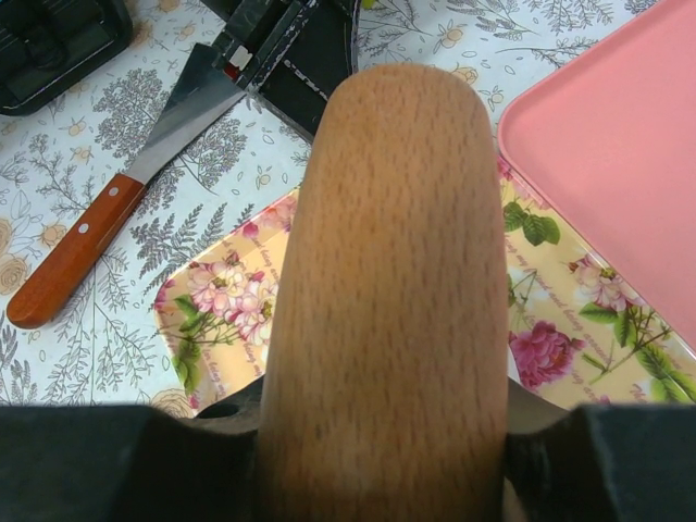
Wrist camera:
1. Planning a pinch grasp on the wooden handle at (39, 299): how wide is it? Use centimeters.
2.5
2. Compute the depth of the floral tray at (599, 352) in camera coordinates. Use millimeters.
228
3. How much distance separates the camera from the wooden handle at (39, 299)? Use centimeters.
28.9
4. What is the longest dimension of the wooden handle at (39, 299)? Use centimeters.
11.4
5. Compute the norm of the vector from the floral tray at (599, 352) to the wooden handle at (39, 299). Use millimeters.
326
